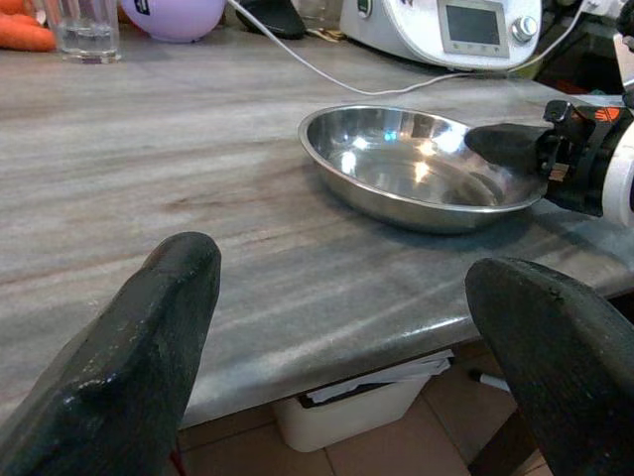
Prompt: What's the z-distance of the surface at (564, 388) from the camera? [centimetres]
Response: 6.8 centimetres

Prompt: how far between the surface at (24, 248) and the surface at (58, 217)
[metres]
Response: 0.025 metres

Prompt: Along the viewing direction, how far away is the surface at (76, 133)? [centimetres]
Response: 27.2 centimetres

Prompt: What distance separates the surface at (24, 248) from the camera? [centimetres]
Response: 17.4 centimetres

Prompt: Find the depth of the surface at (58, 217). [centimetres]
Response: 19.4 centimetres

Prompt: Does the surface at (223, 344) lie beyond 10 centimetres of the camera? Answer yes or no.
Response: yes

